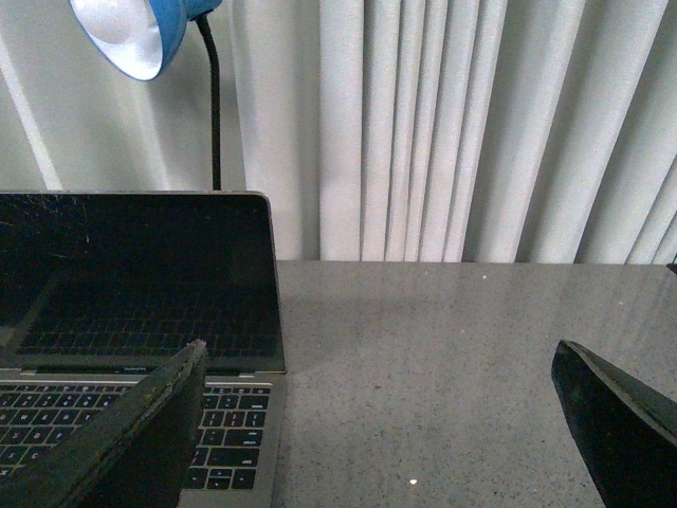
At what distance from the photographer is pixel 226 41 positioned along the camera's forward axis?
49.0 cm

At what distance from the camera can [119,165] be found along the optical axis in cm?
58.9

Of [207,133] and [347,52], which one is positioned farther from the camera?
[207,133]

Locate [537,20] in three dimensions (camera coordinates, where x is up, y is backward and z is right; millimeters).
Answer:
(267, -467, 223)

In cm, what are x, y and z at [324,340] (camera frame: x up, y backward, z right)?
(-9.2, -47.7, -1.7)

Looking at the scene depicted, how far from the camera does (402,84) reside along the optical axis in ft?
1.575

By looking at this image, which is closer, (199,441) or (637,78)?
(199,441)

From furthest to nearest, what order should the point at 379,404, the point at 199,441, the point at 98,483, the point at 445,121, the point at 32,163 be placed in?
the point at 32,163 → the point at 445,121 → the point at 379,404 → the point at 199,441 → the point at 98,483

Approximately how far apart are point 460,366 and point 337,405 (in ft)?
0.458

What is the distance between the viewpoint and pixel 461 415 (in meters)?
0.391

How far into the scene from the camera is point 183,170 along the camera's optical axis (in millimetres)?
557

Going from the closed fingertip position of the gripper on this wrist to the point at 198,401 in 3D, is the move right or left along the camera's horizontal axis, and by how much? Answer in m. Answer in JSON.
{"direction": "left", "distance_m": 0.039}

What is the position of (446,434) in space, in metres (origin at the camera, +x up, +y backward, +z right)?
(-0.156, -0.373, 0.096)

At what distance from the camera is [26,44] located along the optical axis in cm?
46.8

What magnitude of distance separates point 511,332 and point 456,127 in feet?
0.832

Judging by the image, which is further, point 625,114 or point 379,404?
point 625,114

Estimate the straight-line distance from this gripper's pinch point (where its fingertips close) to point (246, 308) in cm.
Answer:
28.4

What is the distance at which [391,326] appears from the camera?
0.498m

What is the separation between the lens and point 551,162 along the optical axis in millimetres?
578

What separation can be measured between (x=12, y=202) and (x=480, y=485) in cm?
41.6

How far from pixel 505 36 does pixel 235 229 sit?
15.90 inches

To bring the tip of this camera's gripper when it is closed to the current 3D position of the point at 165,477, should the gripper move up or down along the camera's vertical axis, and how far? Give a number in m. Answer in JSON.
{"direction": "down", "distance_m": 0.020}

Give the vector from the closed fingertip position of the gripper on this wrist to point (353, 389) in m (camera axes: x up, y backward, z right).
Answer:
(-0.106, -0.314, 0.007)

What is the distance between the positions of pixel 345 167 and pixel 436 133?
12.0 cm

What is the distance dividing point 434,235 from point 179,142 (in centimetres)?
36.6

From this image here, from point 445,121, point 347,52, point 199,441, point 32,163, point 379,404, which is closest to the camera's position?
point 199,441

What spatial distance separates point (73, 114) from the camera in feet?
1.727
